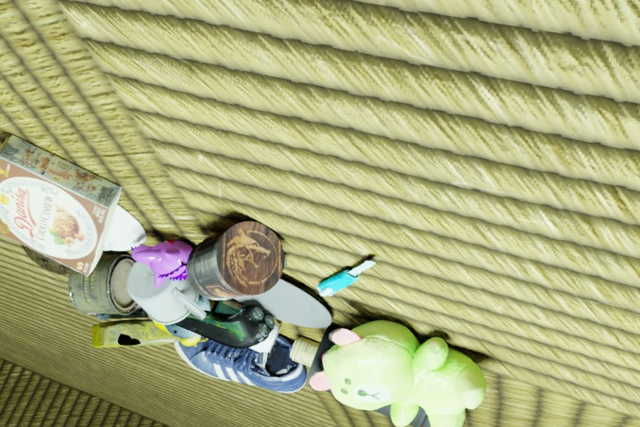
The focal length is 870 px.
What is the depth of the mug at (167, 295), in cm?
119.9
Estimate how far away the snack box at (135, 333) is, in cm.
139.9
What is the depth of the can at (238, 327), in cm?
126.8
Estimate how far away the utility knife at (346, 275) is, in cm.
96.0
